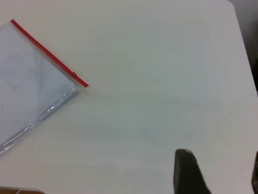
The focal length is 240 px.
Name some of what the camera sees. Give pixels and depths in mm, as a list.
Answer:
- bag [24, 81]: 559 mm
- zipper [44, 50]: 603 mm

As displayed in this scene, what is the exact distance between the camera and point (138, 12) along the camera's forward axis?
0.688 metres

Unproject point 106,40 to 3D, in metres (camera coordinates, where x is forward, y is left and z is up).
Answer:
(0.630, 0.052, 0.150)

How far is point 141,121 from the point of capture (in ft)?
1.689

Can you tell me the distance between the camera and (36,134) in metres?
0.497

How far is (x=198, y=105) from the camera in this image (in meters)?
0.537

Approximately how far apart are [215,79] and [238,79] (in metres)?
0.053

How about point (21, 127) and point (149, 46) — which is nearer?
point (21, 127)

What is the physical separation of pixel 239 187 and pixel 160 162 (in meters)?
0.147

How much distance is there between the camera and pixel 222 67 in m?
0.592

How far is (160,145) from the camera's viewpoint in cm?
48.8

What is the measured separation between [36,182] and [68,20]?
42.1 cm

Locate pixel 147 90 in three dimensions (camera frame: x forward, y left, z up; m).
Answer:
(0.556, -0.047, 0.021)

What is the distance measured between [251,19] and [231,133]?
0.579m

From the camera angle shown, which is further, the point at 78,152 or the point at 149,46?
the point at 149,46

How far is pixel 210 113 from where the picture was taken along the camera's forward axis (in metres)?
0.528

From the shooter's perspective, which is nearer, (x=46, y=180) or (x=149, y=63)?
(x=46, y=180)

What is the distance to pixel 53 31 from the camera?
25.28 inches
